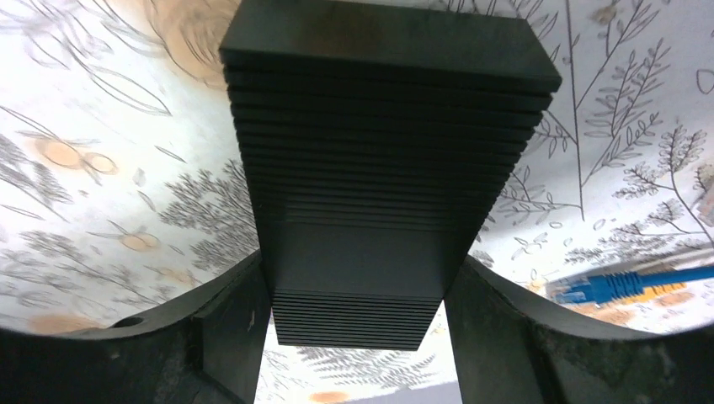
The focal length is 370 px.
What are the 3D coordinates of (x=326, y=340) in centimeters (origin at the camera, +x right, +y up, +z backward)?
(-1.6, -6.3, -17.0)

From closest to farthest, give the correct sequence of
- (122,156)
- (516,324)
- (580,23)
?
(516,324)
(580,23)
(122,156)

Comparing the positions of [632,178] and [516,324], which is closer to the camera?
[516,324]

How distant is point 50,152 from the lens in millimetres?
113

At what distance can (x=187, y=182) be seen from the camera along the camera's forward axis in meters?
0.126

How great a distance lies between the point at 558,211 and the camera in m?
0.152

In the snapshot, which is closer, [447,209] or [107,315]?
[447,209]

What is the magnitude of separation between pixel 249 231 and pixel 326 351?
141 millimetres

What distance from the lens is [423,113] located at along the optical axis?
0.076 metres

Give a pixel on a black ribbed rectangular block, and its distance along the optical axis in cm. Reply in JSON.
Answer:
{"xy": [380, 168], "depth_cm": 8.8}

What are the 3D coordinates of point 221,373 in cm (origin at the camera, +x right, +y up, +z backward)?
(-3.2, -3.9, -8.5)

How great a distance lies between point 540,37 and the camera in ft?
0.313

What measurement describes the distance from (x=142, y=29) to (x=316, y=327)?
12.4 centimetres

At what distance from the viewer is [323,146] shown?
0.273ft

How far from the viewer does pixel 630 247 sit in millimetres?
176

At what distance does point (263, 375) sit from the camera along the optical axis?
0.925ft

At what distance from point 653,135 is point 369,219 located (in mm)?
104

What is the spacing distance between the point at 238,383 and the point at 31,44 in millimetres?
100
